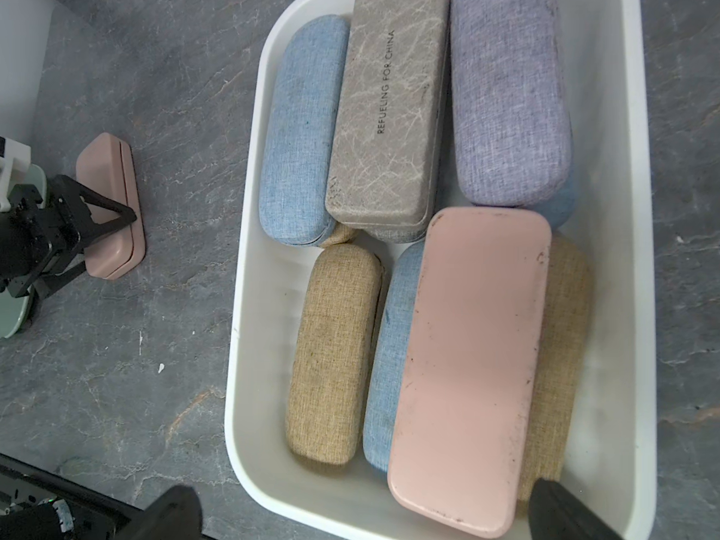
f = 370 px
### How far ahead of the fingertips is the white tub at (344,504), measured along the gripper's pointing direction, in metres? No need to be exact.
0.09 metres

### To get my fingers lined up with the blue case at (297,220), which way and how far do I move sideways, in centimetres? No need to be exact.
5 centimetres to the left

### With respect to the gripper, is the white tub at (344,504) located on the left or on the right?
left

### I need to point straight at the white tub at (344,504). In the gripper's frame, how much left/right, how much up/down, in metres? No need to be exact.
0.01 metres to the left, 0.13 metres down

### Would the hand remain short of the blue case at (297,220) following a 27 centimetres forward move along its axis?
no

